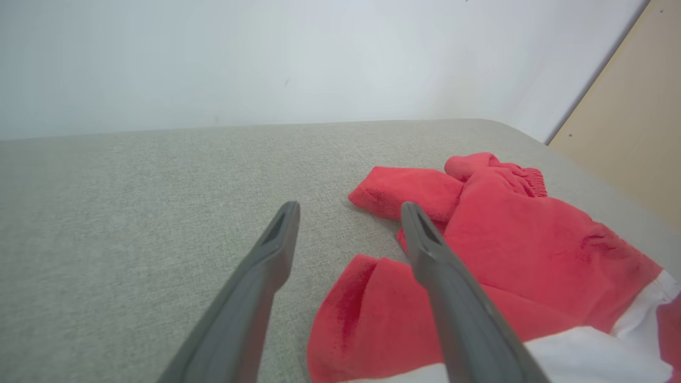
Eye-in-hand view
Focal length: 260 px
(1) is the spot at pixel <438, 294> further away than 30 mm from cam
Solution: yes
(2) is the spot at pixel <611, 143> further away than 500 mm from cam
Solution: yes
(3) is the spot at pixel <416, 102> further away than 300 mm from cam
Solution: yes
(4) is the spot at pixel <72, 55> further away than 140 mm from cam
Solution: yes
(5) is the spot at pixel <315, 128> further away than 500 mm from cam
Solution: no
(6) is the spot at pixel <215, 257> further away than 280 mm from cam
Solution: no
